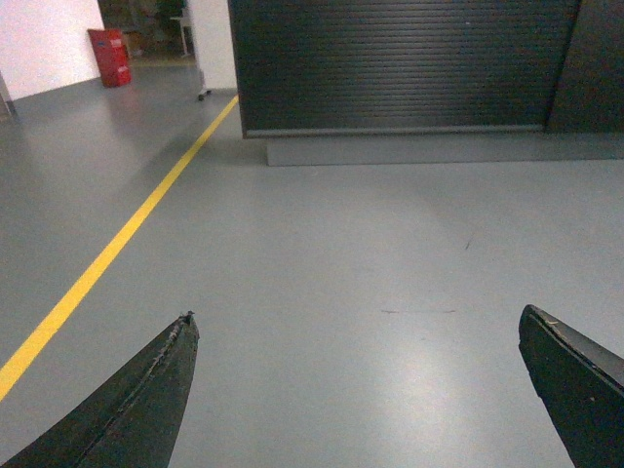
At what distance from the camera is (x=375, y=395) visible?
2.513ft

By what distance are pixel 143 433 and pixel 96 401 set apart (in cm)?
1.1

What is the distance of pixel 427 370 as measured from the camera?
807 millimetres

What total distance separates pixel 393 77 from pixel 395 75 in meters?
0.01

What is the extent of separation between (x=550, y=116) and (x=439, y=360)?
56.85 inches

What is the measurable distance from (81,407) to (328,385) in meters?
0.76

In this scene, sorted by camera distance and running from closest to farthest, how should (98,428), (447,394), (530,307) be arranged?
(98,428), (530,307), (447,394)

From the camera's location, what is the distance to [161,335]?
3.49 inches

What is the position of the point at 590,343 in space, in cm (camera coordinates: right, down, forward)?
(5.6, 2.1, 8.1)

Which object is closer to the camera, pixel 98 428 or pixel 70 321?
pixel 98 428

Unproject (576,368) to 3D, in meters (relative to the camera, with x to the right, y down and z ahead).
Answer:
(0.051, 0.025, 0.078)

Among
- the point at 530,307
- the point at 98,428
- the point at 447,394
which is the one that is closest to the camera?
the point at 98,428

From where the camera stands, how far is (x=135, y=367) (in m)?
0.08

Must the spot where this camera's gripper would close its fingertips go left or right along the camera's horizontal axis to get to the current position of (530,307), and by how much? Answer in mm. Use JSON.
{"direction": "right", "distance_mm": 42}

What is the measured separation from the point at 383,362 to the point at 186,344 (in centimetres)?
78.8

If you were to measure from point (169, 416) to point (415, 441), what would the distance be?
70.6cm

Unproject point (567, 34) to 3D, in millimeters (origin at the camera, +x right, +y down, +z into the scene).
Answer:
(1017, -859, 1596)

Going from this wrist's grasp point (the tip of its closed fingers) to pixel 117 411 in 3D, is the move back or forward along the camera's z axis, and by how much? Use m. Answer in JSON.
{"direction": "back", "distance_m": 0.032}

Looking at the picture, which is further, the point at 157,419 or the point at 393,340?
the point at 393,340

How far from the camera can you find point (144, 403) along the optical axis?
75 mm

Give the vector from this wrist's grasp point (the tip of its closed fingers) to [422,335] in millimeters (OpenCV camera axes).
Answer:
(223, 186, 785)

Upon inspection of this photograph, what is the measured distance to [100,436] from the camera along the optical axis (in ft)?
0.21

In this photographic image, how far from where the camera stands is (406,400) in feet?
2.48

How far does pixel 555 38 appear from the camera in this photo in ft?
5.26

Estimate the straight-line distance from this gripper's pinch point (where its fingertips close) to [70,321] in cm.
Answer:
105.5

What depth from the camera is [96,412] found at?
0.07 meters
